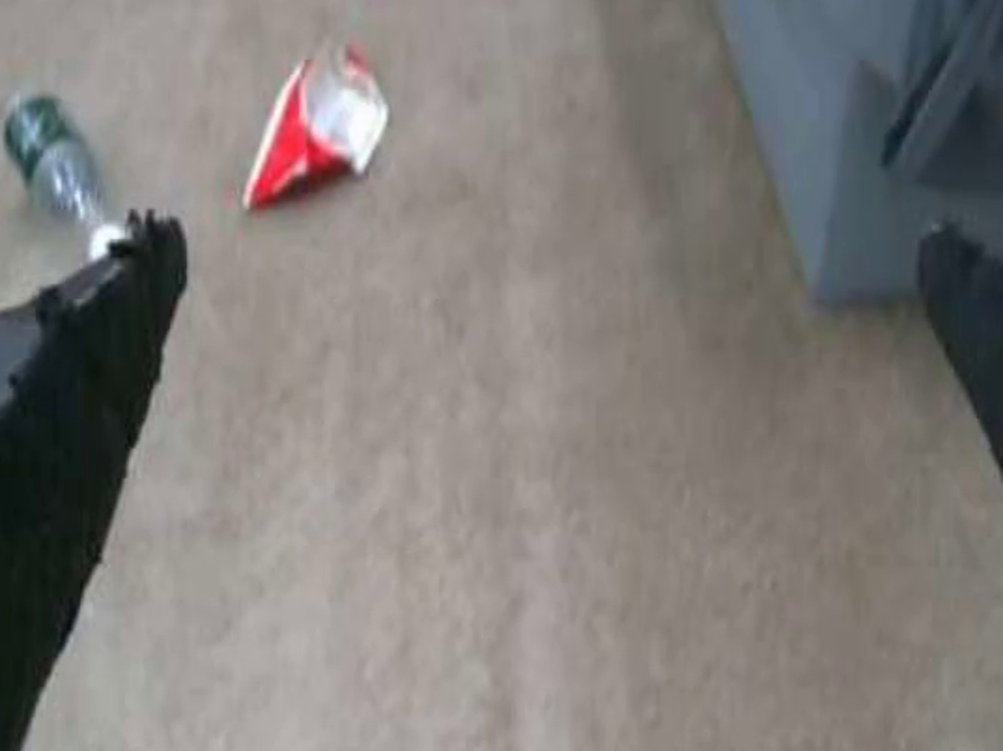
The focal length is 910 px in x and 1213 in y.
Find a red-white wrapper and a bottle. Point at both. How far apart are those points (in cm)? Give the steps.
Red-white wrapper: pixel (331, 111), depth ≈ 80.7 cm
Bottle: pixel (43, 144), depth ≈ 76.7 cm
Difference in the image plane ≈ 23.8 cm
Depth difference = 80.7 - 76.7 = 4.0 cm
Total distance = √(difference in the image plane² + depth difference²) = √(23.8² + 4.0²) = 24.1 cm
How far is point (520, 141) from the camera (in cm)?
81.1
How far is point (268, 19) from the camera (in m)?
0.96
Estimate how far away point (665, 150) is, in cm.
78.6
